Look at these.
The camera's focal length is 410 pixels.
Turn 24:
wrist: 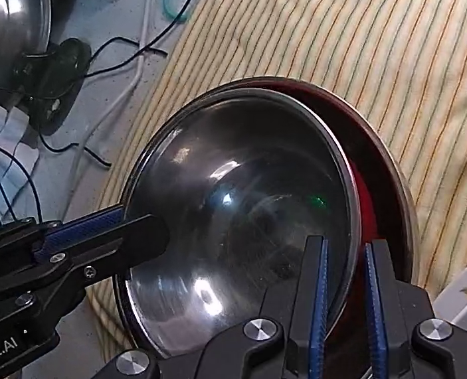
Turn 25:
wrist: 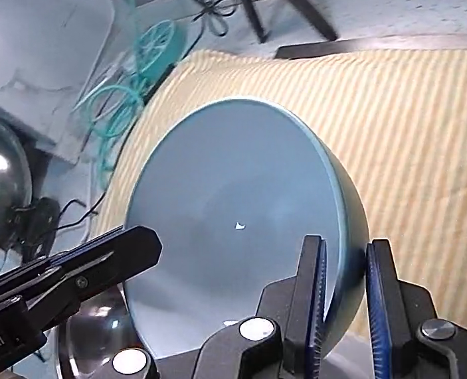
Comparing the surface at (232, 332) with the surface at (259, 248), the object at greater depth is the surface at (259, 248).
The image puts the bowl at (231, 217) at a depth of 17.2cm.
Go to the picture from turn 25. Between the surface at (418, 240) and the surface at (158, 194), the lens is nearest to the surface at (158, 194).
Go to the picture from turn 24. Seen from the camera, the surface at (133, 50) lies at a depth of 42.3cm.
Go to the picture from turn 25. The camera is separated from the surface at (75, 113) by 68.5cm.
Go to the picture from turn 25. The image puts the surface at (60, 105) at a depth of 67.2cm.
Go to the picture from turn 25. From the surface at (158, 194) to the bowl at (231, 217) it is 3.5cm.
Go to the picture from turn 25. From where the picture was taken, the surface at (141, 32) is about 74.4cm away.
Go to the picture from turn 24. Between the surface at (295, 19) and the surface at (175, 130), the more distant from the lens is the surface at (295, 19).
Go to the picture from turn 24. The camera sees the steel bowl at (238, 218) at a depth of 18.3cm.
